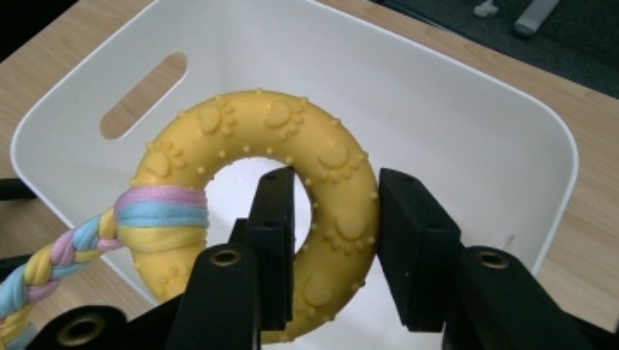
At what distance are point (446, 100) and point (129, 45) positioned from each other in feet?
0.663

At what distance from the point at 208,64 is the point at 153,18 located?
2.43 inches

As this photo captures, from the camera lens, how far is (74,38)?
45.3 cm

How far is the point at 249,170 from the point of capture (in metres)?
0.345

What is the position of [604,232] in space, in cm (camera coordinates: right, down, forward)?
(23.5, 4.6, 29.6)

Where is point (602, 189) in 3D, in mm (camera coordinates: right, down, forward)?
(246, 12, 312)

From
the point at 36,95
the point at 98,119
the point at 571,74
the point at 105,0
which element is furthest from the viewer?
the point at 571,74

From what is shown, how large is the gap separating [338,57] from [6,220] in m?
0.346

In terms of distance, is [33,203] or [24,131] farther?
[33,203]

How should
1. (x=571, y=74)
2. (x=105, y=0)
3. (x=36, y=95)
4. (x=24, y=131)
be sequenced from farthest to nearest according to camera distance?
1. (x=571, y=74)
2. (x=105, y=0)
3. (x=36, y=95)
4. (x=24, y=131)

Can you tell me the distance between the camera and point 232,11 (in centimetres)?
27.9

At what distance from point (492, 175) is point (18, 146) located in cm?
27.6

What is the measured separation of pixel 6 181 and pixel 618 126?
557 mm

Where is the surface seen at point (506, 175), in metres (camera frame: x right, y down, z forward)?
(0.118, 0.001, 0.224)

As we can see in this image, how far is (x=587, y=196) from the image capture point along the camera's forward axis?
311 millimetres

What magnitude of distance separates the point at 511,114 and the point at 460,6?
1.305m

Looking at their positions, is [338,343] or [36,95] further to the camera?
[36,95]

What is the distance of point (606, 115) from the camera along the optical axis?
1.129 ft

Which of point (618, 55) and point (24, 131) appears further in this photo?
point (618, 55)

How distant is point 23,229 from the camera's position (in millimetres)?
345

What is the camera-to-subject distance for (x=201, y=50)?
291mm

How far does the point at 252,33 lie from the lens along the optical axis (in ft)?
0.943

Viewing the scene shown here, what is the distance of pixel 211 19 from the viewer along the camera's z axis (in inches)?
11.07
